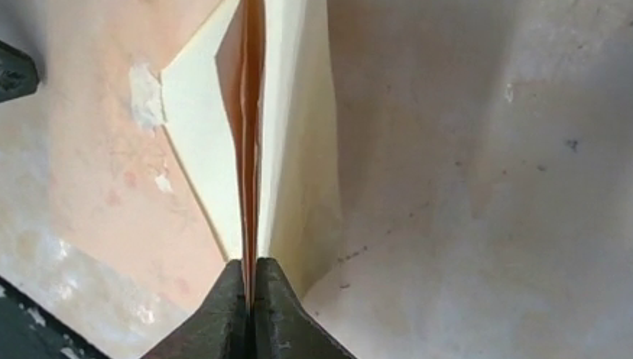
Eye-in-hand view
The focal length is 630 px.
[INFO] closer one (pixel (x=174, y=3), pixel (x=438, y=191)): Pixel (x=438, y=191)
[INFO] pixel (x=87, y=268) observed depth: 0.26m
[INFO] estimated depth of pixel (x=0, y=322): 0.32m
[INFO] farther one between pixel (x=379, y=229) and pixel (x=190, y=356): Pixel (x=379, y=229)
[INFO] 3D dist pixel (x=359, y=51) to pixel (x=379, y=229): 0.05m
